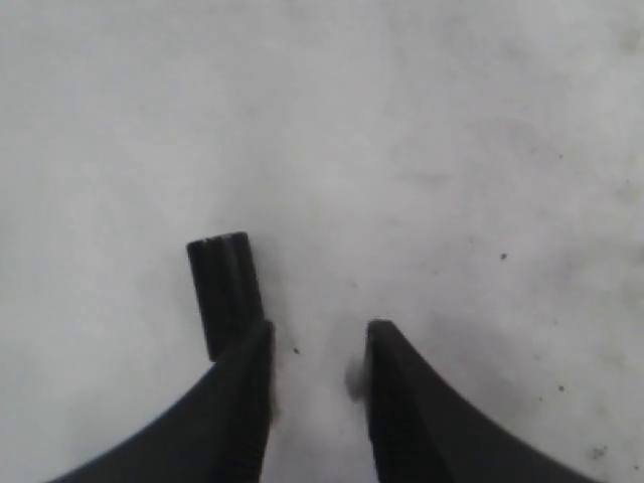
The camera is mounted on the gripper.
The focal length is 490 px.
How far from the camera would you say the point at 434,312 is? ~15.0cm
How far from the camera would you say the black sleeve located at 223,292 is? ~13.7cm
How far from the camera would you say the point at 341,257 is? ~15.1cm
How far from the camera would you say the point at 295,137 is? ~15.2cm
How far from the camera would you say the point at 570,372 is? ~14.9cm
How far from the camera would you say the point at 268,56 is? ~15.3cm
